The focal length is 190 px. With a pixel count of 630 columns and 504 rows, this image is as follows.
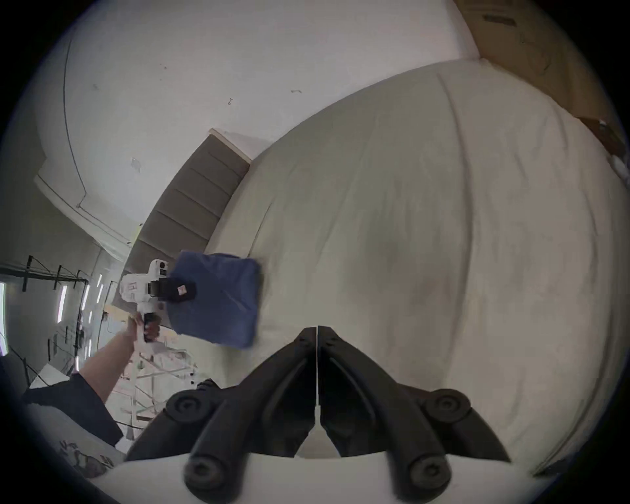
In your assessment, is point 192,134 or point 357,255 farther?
point 192,134

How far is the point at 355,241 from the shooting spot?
0.284 m

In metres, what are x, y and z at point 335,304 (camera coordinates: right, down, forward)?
(0.029, 0.074, 0.255)

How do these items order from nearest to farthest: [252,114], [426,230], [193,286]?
[426,230]
[193,286]
[252,114]

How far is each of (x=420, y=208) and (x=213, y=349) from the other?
55.5cm

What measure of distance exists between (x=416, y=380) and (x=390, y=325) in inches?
2.84

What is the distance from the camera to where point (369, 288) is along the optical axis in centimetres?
23.4

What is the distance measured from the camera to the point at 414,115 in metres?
0.330

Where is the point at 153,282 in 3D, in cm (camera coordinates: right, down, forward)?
(-35.4, 6.7, 30.4)

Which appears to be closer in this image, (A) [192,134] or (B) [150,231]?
(B) [150,231]

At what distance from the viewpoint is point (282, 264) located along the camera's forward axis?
14.68 inches

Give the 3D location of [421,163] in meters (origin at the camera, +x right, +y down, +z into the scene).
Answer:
(0.183, -0.152, 0.264)

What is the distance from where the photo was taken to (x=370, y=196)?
0.305 metres

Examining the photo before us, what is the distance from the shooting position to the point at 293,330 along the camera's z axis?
0.279 metres

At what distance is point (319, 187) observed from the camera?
0.418 metres

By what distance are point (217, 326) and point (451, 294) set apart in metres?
0.419

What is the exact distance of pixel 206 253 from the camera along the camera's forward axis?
81.8cm

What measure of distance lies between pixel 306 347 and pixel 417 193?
10.47 inches

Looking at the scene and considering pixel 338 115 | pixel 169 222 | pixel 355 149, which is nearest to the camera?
pixel 355 149

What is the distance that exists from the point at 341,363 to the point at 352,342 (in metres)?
0.161

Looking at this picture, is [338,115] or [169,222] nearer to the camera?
[338,115]

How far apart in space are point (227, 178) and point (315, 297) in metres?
1.043

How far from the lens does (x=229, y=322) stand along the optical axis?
0.350m
